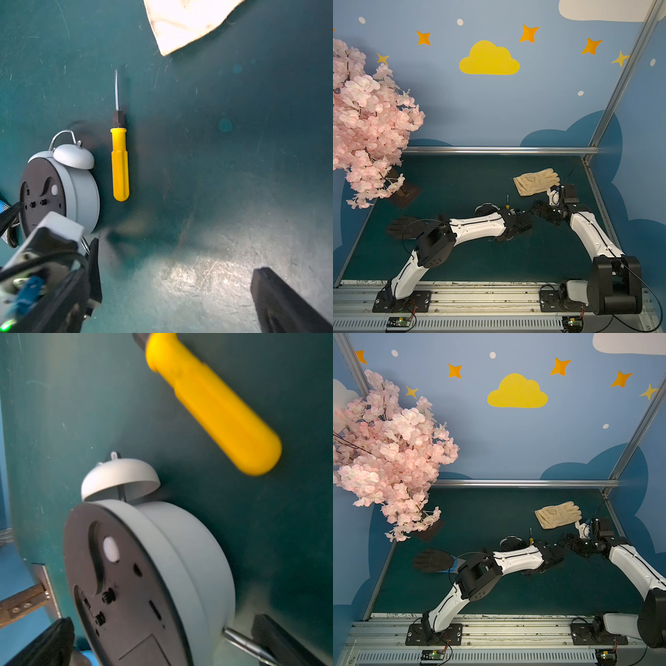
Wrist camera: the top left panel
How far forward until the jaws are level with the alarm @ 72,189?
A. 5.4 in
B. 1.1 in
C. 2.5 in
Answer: A
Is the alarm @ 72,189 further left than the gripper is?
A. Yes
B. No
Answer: A
